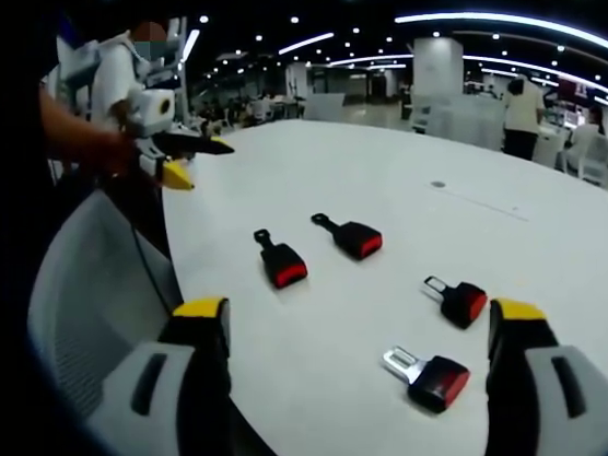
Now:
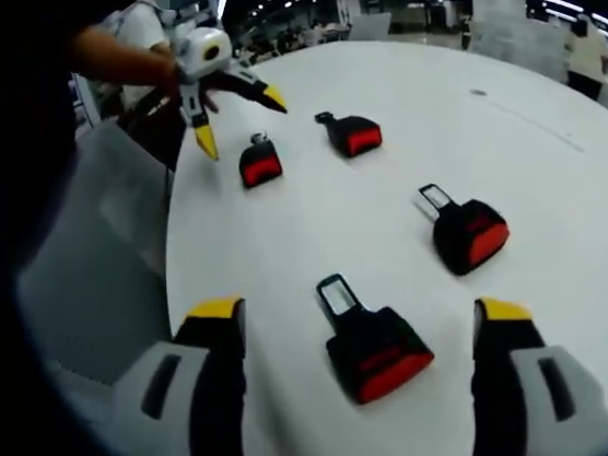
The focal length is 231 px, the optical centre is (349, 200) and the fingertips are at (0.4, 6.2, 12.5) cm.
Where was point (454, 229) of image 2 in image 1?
[456, 303]
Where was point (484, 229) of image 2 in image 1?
[475, 298]
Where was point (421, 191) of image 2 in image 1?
[425, 282]
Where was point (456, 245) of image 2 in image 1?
[460, 312]
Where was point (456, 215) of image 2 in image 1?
[454, 294]
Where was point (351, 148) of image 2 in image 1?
[361, 252]
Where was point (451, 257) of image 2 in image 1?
[456, 319]
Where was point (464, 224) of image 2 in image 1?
[462, 299]
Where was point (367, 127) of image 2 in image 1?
[372, 234]
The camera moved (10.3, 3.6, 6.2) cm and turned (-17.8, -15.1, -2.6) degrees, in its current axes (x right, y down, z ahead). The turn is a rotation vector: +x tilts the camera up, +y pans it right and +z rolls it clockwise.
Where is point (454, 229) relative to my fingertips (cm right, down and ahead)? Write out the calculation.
Same point in image 1: (456, 303)
Lens distortion: too large to triangulate
Estimated depth ≈ 15.0 cm
Right of the camera ≈ 7.4 cm
Down from the camera ≈ 2.0 cm
From the fingertips = (right, down, depth) - fingertips = (7.4, 2.0, 15.0) - (0.4, 6.2, 12.5) = (7.0, -4.2, 2.5) cm
Between the fingers? no
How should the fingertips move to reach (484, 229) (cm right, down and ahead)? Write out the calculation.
Same point in image 1: (475, 298)
Lens distortion: too large to triangulate
Estimated depth ≈ 13.9 cm
Right of the camera ≈ 9.4 cm
Down from the camera ≈ 2.0 cm
From the fingertips = (right, down, depth) - fingertips = (9.4, 2.0, 13.9) - (0.4, 6.2, 12.5) = (9.0, -4.2, 1.4) cm
Between the fingers? no
